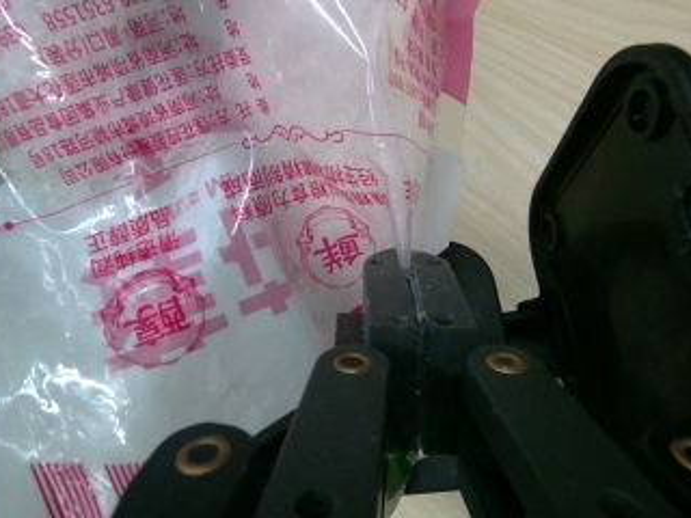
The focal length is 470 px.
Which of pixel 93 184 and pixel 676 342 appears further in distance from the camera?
pixel 93 184

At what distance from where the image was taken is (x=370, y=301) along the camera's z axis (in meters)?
0.091

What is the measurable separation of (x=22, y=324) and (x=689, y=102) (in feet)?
0.533

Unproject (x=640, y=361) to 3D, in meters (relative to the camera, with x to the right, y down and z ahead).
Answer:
(0.058, 0.020, 0.090)

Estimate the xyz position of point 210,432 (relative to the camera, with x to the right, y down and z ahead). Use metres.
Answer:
(-0.017, 0.022, 0.061)

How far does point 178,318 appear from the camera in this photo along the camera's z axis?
0.135m

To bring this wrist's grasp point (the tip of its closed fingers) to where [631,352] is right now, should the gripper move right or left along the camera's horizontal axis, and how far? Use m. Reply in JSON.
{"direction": "right", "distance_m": 0.045}

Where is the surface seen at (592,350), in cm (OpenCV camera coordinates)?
(5.9, 2.2, 10.9)

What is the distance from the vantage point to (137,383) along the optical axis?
0.132 m

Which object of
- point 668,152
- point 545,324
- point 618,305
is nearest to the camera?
point 668,152

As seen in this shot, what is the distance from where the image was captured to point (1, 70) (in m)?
0.145

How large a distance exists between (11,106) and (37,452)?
0.096 metres

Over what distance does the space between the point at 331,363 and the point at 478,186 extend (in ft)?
0.625

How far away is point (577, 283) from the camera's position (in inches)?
4.44

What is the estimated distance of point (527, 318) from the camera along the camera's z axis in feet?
0.388

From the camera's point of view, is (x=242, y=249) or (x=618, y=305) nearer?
(x=618, y=305)

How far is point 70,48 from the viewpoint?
0.147 metres

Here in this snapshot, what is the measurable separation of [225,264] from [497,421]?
0.098 m

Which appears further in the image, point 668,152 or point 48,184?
point 48,184

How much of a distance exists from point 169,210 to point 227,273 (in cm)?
2.5

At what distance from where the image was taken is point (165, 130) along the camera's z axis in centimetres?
15.3

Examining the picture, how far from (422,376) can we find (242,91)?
114 millimetres

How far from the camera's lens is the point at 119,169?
14.1 centimetres

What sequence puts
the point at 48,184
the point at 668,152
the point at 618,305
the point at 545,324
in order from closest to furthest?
the point at 668,152 < the point at 618,305 < the point at 545,324 < the point at 48,184

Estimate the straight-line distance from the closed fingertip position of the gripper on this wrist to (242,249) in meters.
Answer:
0.052

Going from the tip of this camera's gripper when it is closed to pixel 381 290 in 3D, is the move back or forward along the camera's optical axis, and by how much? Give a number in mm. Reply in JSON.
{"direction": "back", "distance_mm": 18}

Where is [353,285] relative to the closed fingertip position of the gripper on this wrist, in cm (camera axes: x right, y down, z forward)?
(-1.1, 0.1, 2.6)
